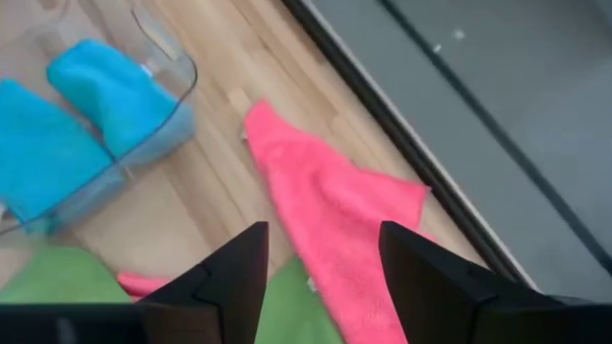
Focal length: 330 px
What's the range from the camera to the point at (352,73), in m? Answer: 0.47
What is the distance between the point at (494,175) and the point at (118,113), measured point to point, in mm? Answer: 1573
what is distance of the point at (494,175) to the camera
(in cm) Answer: 151
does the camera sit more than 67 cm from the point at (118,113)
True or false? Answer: false
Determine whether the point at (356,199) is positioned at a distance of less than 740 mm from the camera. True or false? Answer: true
